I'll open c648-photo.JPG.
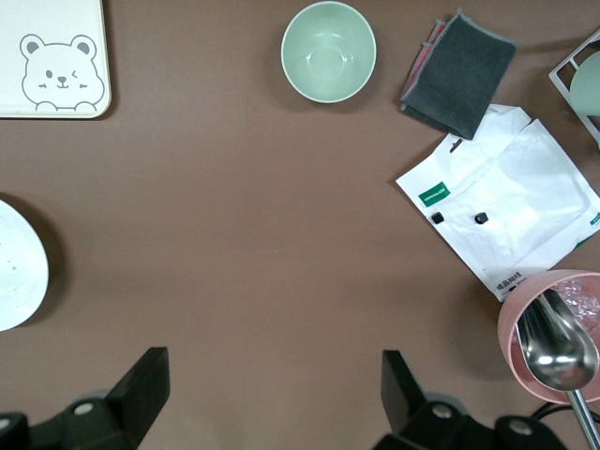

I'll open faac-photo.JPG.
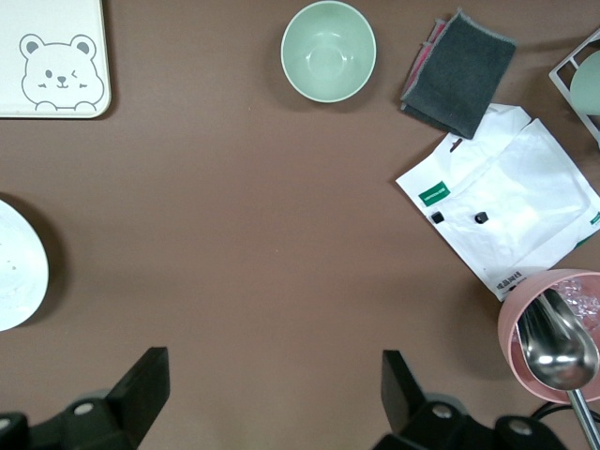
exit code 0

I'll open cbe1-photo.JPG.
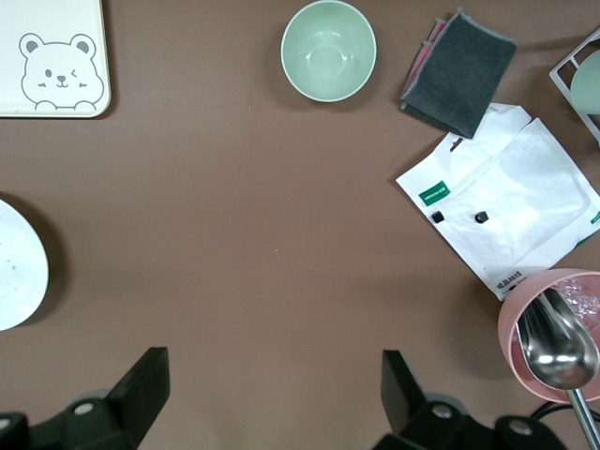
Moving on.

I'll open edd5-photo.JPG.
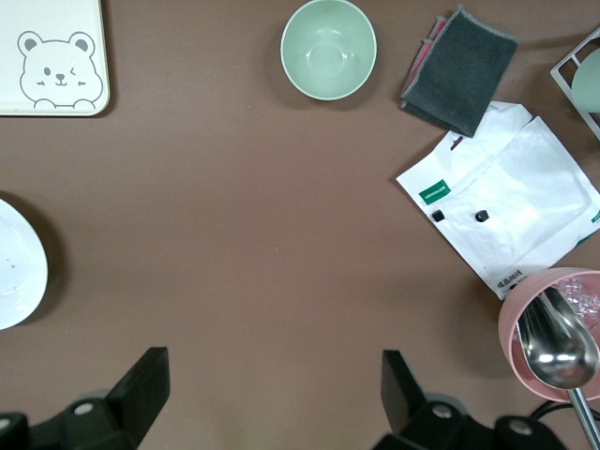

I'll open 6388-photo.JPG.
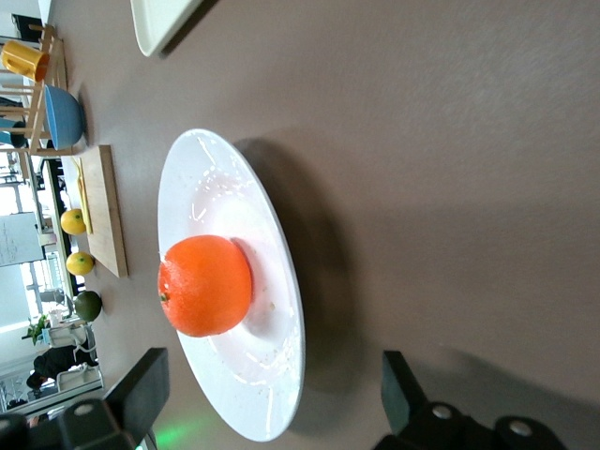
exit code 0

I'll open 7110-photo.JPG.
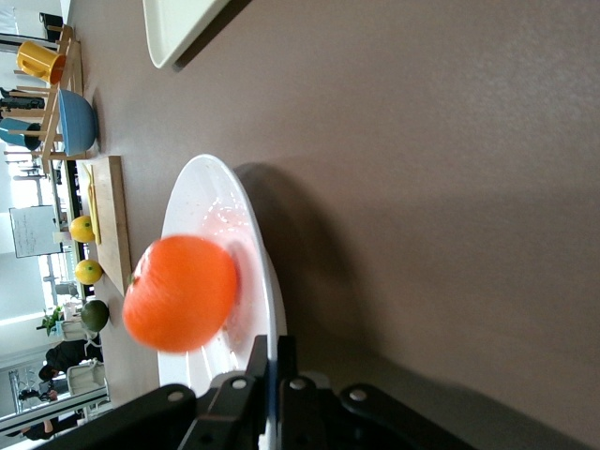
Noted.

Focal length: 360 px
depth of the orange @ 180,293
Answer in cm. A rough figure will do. 20 centimetres
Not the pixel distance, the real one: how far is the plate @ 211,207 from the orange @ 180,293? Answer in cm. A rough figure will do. 6 centimetres
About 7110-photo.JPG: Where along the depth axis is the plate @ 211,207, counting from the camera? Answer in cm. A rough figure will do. 24 centimetres
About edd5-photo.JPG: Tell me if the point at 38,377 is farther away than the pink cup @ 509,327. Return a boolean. true
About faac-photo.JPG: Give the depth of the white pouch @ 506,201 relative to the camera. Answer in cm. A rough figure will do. 54 centimetres
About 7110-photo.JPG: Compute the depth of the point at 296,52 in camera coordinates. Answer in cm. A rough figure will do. 18 centimetres
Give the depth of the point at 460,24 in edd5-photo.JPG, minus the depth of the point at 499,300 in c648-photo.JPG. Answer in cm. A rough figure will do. -10 centimetres
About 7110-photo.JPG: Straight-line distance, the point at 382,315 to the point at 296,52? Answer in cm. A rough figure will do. 13 centimetres
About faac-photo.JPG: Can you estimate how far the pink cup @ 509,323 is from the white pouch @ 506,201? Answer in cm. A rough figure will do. 18 centimetres
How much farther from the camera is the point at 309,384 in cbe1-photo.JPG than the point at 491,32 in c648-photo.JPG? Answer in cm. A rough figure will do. 11 centimetres
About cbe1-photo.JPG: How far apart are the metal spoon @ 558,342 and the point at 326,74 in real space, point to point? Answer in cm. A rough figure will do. 50 centimetres
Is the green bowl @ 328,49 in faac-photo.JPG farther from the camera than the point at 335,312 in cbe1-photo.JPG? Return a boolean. false
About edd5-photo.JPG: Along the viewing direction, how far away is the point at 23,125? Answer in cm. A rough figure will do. 52 centimetres
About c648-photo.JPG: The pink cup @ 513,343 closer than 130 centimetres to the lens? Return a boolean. true
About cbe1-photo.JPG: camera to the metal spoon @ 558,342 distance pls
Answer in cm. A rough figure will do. 52 centimetres
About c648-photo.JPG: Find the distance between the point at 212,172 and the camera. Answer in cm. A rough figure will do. 54 centimetres
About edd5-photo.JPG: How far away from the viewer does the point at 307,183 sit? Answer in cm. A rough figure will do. 54 centimetres
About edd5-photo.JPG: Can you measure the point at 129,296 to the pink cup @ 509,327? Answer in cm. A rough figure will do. 58 centimetres
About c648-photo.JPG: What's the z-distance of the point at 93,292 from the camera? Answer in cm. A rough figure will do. 58 centimetres
